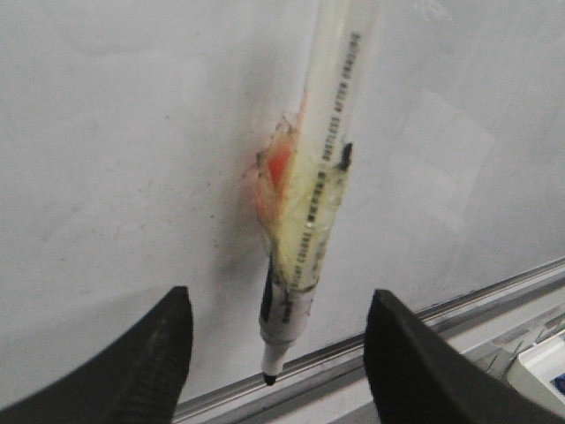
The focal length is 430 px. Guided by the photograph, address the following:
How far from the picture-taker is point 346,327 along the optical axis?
0.659 ft

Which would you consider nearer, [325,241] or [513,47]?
[325,241]

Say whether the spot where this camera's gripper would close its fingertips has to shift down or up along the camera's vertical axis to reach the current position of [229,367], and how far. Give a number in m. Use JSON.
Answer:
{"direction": "down", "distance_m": 0.033}

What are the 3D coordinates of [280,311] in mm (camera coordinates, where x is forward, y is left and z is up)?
(118, 1, -32)

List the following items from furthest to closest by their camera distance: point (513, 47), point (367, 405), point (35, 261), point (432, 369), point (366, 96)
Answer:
point (367, 405) → point (513, 47) → point (366, 96) → point (35, 261) → point (432, 369)

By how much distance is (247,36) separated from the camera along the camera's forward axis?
10.6cm

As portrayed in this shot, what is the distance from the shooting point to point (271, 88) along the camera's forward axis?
4.59 inches

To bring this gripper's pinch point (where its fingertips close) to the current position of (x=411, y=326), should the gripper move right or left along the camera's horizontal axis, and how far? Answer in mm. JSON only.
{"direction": "right", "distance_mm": 28}

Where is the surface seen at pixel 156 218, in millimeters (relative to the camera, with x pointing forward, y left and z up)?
(116, 34, -6)

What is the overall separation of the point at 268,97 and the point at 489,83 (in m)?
0.10

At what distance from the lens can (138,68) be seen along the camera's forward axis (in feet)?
0.31

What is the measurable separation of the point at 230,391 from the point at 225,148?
0.351 feet

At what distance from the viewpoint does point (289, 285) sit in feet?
0.37

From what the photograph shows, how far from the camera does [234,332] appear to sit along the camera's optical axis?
0.16 meters

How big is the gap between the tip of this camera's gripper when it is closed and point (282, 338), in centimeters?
1.0

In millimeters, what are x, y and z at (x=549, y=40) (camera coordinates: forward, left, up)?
(179, -109, 63)

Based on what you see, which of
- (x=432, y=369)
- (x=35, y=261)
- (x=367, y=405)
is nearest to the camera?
(x=432, y=369)

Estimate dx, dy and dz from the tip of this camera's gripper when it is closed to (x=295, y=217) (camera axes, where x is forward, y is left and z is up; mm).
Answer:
(-11, -3, 27)

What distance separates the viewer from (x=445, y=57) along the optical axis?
0.489ft

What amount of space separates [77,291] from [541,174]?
0.760 feet

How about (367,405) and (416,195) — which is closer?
(416,195)

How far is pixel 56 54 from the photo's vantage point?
0.282ft

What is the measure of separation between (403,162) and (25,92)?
0.12m

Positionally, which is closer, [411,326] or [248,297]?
[411,326]

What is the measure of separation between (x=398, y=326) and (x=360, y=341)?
0.425ft

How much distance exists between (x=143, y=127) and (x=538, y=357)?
48.8 cm

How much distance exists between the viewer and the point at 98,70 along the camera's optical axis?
9.1cm
